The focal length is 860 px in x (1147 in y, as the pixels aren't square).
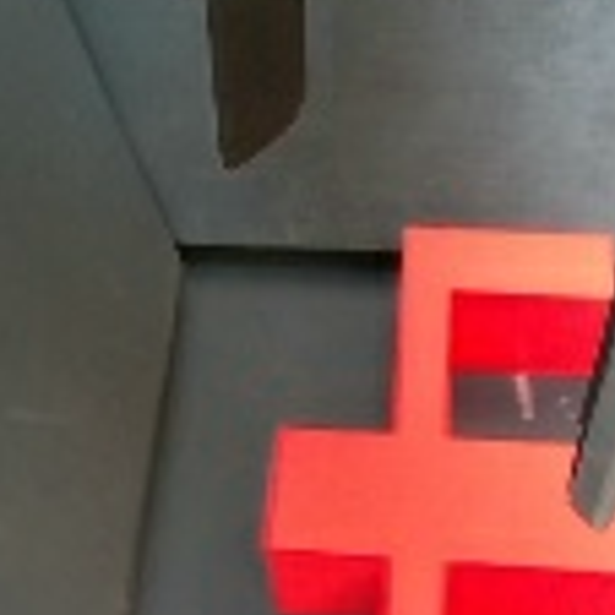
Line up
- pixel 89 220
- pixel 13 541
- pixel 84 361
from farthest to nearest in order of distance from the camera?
pixel 89 220 > pixel 84 361 > pixel 13 541

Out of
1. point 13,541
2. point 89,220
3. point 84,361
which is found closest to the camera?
point 13,541

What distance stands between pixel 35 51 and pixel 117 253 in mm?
56

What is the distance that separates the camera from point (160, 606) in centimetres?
25.1

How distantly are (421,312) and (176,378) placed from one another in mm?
88

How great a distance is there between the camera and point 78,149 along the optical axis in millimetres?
295

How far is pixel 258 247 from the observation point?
0.31 meters

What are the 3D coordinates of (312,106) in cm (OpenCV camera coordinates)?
(0.2, -5.2, 30.8)

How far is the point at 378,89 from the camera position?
305 millimetres

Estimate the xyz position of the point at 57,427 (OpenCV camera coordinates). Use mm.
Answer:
(-72, 26, 248)

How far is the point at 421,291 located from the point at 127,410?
0.10 m

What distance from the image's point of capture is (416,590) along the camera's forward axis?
0.702ft

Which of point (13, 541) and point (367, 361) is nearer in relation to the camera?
point (13, 541)

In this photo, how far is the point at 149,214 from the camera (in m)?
0.31

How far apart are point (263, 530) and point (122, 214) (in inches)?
3.80

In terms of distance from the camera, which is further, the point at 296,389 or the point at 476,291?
the point at 296,389

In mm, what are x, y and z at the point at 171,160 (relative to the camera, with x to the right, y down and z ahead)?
(-48, -39, 316)

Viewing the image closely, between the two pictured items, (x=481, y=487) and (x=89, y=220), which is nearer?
(x=481, y=487)

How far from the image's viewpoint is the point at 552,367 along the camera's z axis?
281 mm

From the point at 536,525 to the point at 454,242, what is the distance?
81 millimetres

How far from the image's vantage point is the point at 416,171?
304 mm

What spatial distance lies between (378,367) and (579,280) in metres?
0.07

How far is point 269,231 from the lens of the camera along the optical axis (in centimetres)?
31.2
